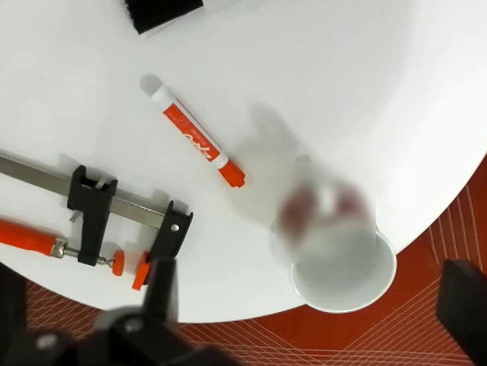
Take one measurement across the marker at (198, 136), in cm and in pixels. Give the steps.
Physical size ≈ 12.1 cm
Edge pixels: (156, 90), (241, 185)
Size in the image = sqrt((241 - 156)^2 + (185 - 90)^2) = 127 px
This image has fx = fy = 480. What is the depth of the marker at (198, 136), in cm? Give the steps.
Distance = focal length * physical size / size in the image = 480 * 12.1 / 127 = 45.7 cm
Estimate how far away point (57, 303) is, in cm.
89.1
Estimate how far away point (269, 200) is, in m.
0.50
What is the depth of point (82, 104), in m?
0.45
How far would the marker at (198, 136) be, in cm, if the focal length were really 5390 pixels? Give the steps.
Distance = focal length * physical size / size in the image = 5390 * 12.1 / 127 = 513.5 cm
